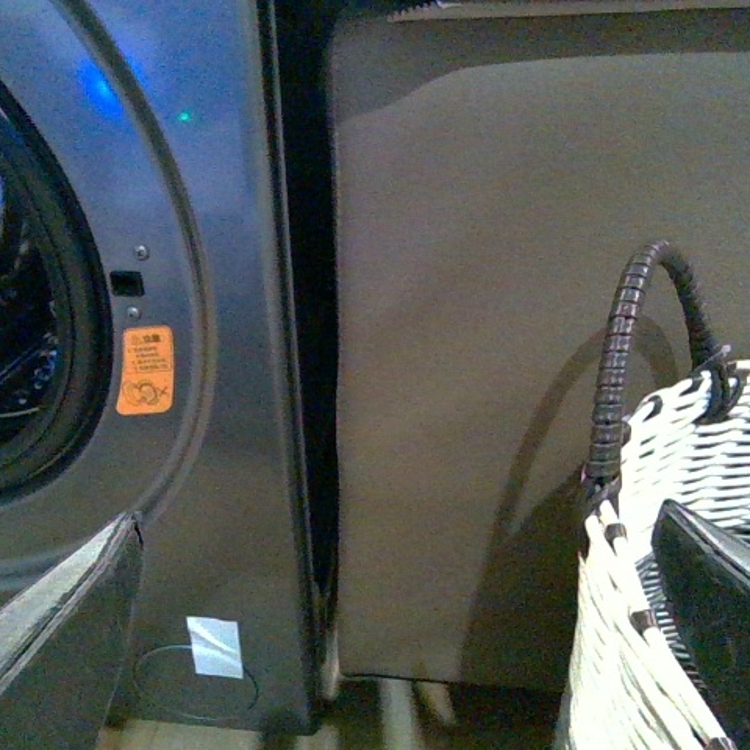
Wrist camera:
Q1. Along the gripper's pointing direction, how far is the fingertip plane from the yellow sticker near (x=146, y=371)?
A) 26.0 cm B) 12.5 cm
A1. A

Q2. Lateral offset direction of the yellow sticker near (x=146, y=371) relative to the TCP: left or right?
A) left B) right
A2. A

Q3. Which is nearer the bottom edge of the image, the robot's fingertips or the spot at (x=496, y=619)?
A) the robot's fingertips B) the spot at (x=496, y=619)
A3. B

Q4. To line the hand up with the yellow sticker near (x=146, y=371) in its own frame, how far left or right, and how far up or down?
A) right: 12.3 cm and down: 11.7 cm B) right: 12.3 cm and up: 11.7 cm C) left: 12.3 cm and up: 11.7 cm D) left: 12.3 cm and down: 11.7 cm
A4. D

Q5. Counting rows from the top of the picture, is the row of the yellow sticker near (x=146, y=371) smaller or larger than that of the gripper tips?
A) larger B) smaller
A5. B

